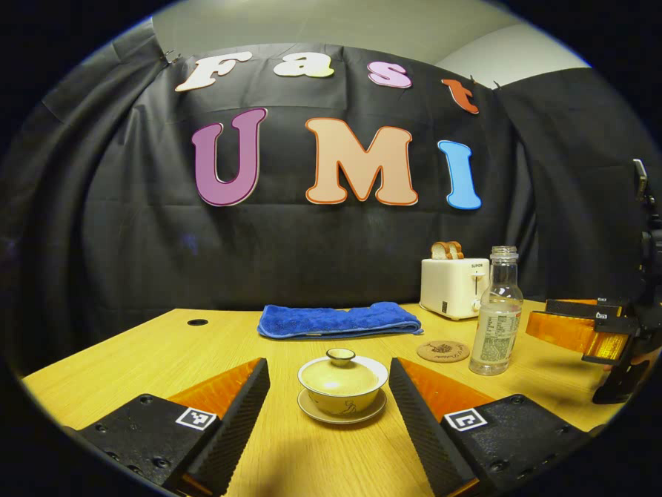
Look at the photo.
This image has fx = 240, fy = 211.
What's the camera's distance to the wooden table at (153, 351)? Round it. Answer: 29 centimeters
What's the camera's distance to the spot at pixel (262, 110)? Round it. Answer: 54 centimeters
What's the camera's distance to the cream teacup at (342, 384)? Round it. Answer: 18 centimeters
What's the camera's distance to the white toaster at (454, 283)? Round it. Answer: 51 centimeters
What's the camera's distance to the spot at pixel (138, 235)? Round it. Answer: 55 centimeters
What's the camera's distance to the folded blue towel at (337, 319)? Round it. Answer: 48 centimeters
